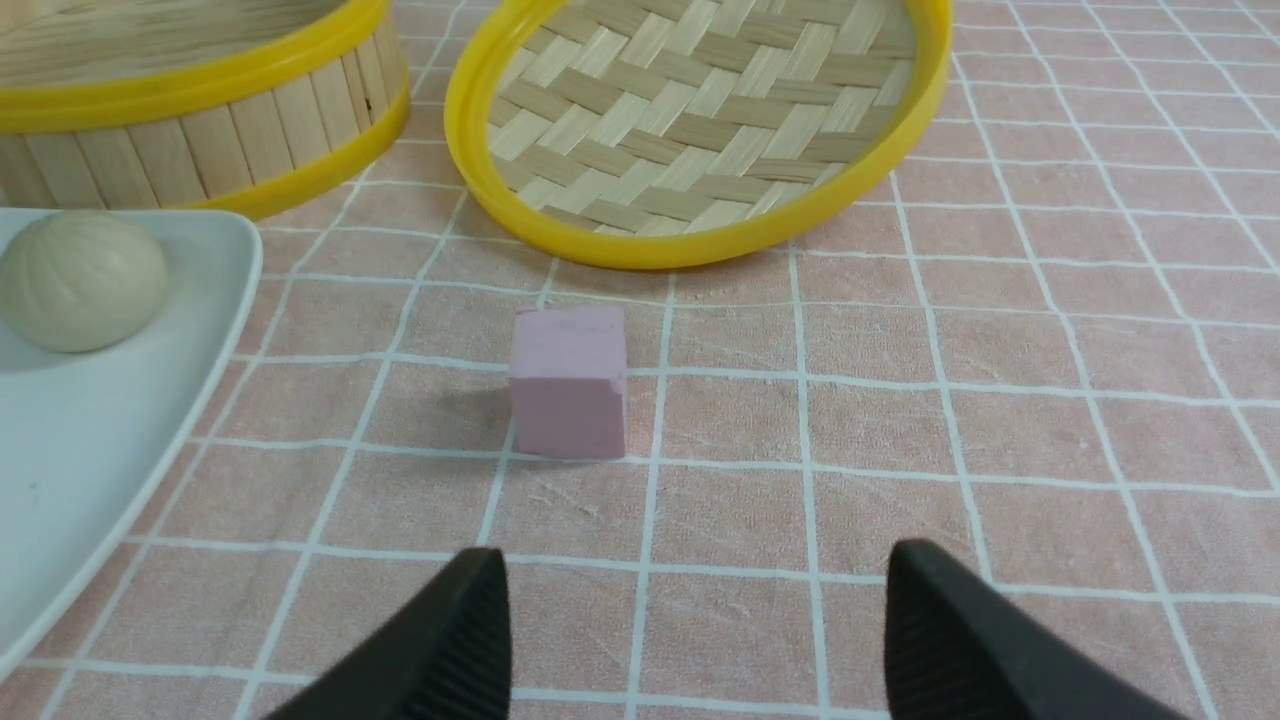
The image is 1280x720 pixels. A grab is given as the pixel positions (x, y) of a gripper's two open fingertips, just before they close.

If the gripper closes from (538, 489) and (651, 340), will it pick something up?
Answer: Yes

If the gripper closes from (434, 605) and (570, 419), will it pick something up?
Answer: No

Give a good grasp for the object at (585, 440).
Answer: [[488, 403], [661, 401]]

